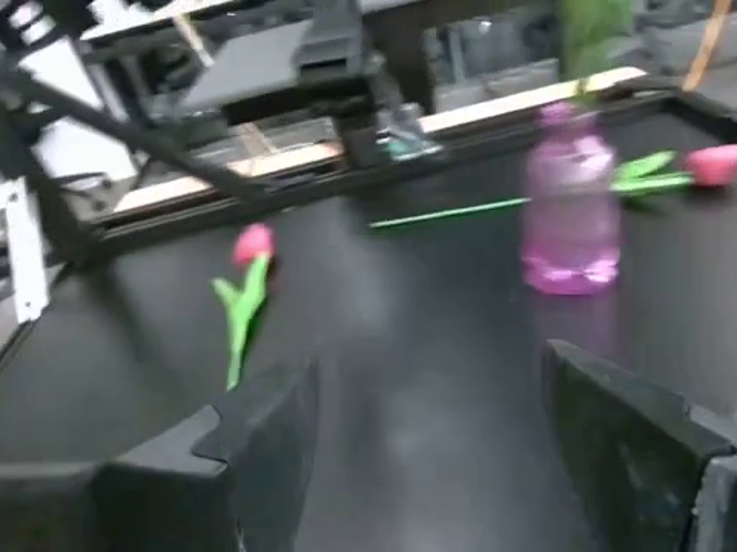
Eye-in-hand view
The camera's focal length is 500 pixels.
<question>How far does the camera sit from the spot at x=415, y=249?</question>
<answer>I'd estimate 17.6in.</answer>
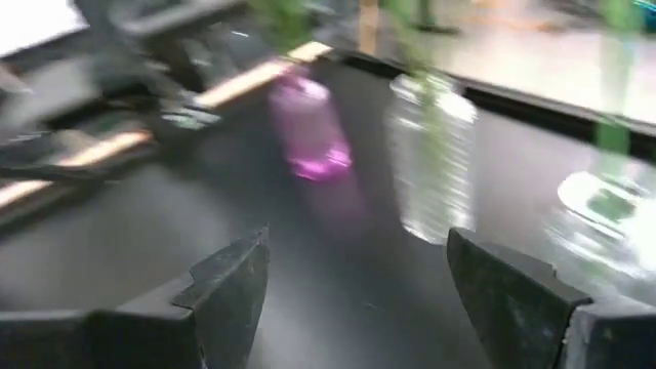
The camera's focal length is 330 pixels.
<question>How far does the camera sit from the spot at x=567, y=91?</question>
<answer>I'd estimate 70.5in.</answer>
